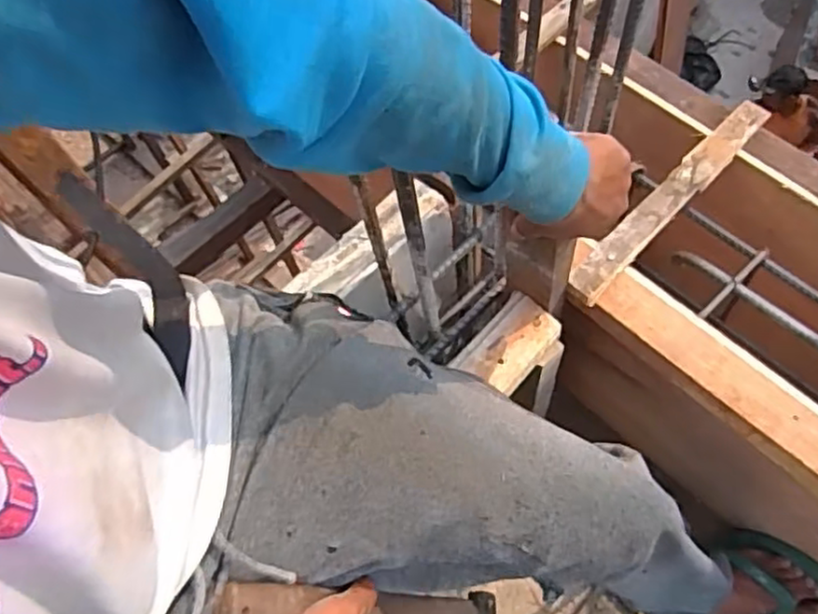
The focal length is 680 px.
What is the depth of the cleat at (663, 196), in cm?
73.2
